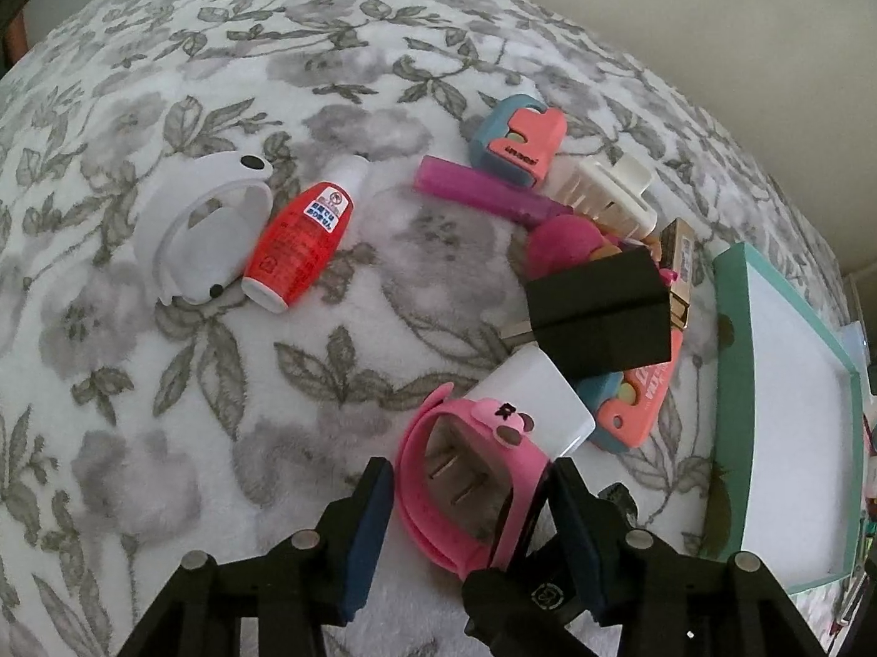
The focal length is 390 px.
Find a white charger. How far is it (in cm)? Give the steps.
Position in the image: (535, 402)
Edge pixels: (498, 368), (570, 452)
Apparent size = sqrt((570 - 498)^2 + (452 - 368)^2) = 111 px
True size: about 4.0 cm
Depth = focal length * true size / apparent size = 390 * 4.0 / 111 = 14.1 cm
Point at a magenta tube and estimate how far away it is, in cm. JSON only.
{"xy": [488, 196], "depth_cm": 17.0}
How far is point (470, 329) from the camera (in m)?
0.159
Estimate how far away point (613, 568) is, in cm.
7.1
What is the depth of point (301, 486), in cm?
12.4
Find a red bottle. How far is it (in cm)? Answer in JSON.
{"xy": [304, 240], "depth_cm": 12.6}
